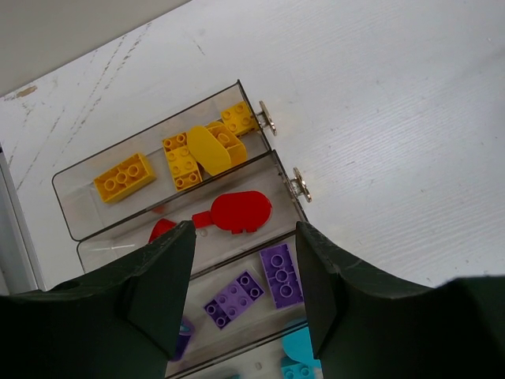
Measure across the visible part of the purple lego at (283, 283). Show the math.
Actual span ≈ 6.1 cm
Opposite edges: (273, 247), (290, 305)
Span in pixels = √((290 - 273)² + (305 - 247)²) = 60 px
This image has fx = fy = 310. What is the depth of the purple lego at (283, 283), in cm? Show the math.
Depth = focal length × actual span / span in pixels = 310 × 6.1 / 60 = 31.5 cm
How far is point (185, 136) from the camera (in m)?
0.348
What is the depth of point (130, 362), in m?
0.078
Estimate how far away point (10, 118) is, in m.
0.401
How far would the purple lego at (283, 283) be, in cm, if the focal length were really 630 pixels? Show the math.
Depth = focal length × actual span / span in pixels = 630 × 6.1 / 60 = 64.0 cm
